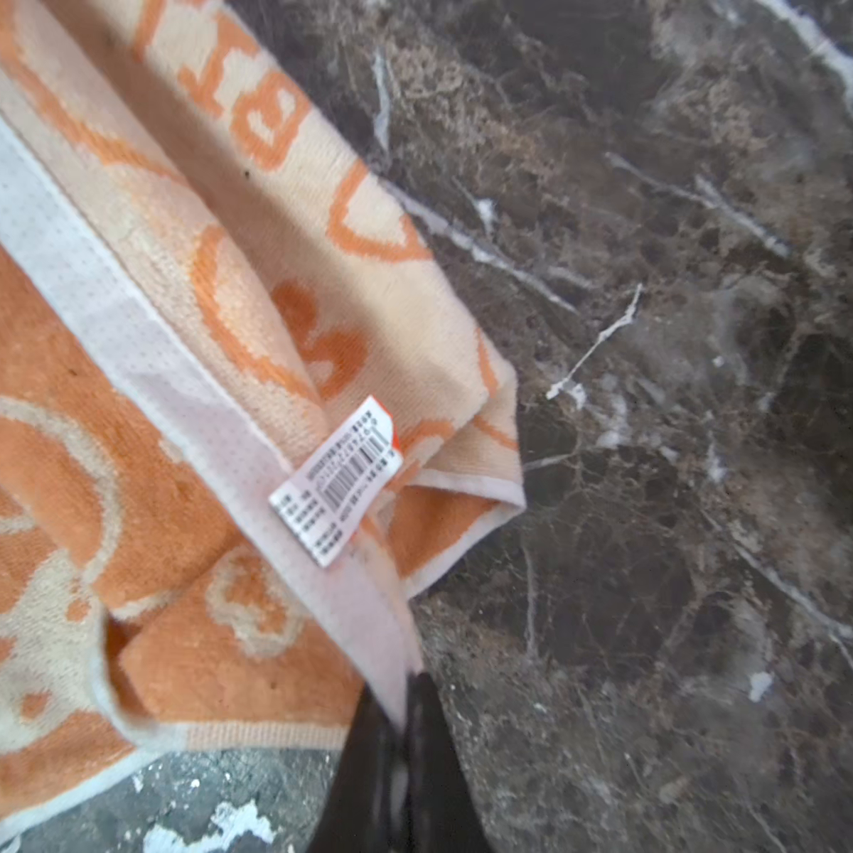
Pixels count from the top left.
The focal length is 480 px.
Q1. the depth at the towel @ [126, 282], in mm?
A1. 90 mm

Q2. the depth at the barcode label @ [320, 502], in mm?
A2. 91 mm

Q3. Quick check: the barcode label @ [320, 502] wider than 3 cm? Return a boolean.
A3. false

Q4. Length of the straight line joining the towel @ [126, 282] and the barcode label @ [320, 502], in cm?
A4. 5.3 cm

